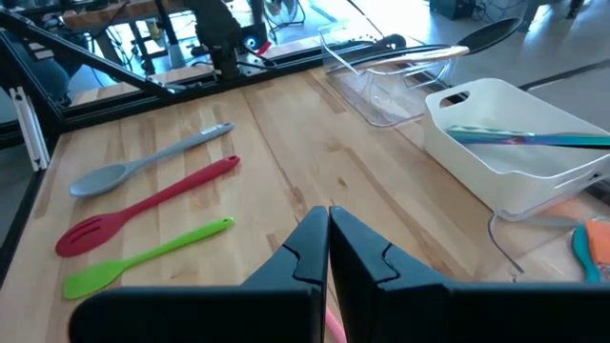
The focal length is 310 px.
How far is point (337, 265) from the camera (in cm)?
9.1
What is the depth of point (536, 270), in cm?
32.9
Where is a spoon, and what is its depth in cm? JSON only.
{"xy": [102, 179], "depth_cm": 49.7}
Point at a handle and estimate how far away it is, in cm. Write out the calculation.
Position in the image: (213, 228)
Endpoints: (127, 265), (233, 219)
Apparent size = √((233 - 127)² + (265 - 219)²) = 116 px
True size ≈ 13.8 cm
Distance = focal length · true size / apparent size = 310 · 13.8 / 116 = 36.9 cm
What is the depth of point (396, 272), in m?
0.06
